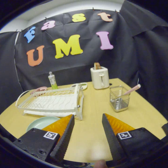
Q: Is the small green bottle at [52, 80] or is the white dish rack at [52, 102] the farther one from the camera?
[A] the white dish rack [B] the small green bottle
A: [B] the small green bottle
Q: What distance separates the wooden table at [89, 140] from the camera?
[A] 331 millimetres [B] 56 millimetres [C] 183 millimetres [D] 101 millimetres
A: [C] 183 millimetres
Q: I need the actual distance from the white toaster at [100, 77] to the white dish rack at [52, 102], not the on-screen one.
[A] 273 millimetres [B] 398 millimetres
A: [B] 398 millimetres
Q: Tell me how wide the white toaster at [100, 77] is.
[A] 128 millimetres [B] 67 millimetres
A: [A] 128 millimetres
